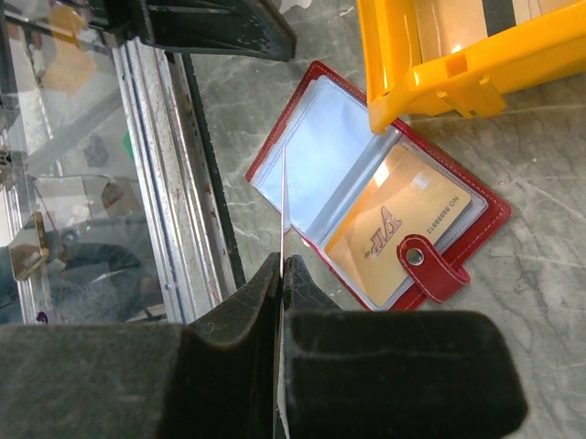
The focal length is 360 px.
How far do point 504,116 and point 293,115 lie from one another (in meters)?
0.13

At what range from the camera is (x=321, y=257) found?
0.25 metres

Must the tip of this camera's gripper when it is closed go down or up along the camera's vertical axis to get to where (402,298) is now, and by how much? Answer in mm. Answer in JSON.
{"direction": "down", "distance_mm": 32}

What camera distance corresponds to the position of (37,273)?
609mm

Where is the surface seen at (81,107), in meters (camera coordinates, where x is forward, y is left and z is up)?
(0.495, 0.303, 0.152)

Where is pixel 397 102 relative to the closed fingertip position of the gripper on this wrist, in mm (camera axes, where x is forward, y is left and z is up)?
(5, -45, 66)

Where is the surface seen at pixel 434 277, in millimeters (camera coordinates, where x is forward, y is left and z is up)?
(188, -71, -32)

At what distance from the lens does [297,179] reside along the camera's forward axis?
0.837 ft

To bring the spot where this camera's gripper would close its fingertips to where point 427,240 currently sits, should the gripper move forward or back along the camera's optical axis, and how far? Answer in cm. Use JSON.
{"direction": "forward", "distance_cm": 3.9}

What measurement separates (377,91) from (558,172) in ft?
0.32

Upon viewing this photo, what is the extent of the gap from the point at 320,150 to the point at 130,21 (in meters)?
0.13

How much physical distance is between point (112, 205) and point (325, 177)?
0.33m

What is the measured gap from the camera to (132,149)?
16.26 inches

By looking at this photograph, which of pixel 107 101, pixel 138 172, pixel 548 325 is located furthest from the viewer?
pixel 107 101

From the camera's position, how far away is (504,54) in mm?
118

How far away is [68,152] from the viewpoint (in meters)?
0.53

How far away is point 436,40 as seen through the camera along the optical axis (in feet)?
0.65

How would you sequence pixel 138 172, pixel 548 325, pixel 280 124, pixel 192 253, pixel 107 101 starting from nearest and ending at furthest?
pixel 548 325 → pixel 280 124 → pixel 192 253 → pixel 138 172 → pixel 107 101

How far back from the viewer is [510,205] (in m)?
0.19

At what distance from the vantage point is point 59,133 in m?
0.54

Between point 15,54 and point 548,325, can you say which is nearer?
point 548,325

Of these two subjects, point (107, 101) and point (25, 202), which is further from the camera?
point (25, 202)

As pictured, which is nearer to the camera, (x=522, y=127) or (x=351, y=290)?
(x=522, y=127)

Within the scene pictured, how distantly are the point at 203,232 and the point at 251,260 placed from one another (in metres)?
0.06

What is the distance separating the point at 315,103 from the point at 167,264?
0.23 metres

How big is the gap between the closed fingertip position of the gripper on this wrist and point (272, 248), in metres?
0.14

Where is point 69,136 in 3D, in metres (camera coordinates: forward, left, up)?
(0.523, 0.338, 0.118)
